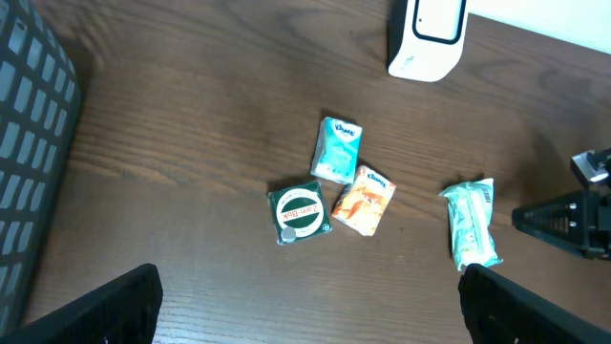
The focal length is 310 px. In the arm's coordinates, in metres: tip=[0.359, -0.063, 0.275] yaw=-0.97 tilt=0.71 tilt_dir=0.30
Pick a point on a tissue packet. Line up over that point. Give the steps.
Tissue packet: at (336, 154)
Going straight down, the gripper lands at: (247, 252)
Offset right in the image ≈ 0.097 m
Offset up in the image ≈ 0.115 m
Image right, in the arm's axes = (cos(yaw), sin(yaw)) = (cos(-0.97), sin(-0.97)) = (0.565, -0.825)
Image up, in the arm's axes = (-sin(yaw), cos(yaw)) = (0.825, 0.565)
Move = offset right * image right + offset up * image up = 0.097 * (0.565, -0.825) + 0.115 * (0.825, 0.565) = (0.150, -0.015) m
Goal = tip + move = (0.359, -0.063) + (0.150, -0.015) = (0.509, -0.078) m
Distance to move = sqrt(0.150^2 + (-0.015)^2) = 0.151 m
Already lined up (within 0.02 m)? 0.151 >= 0.02, so no
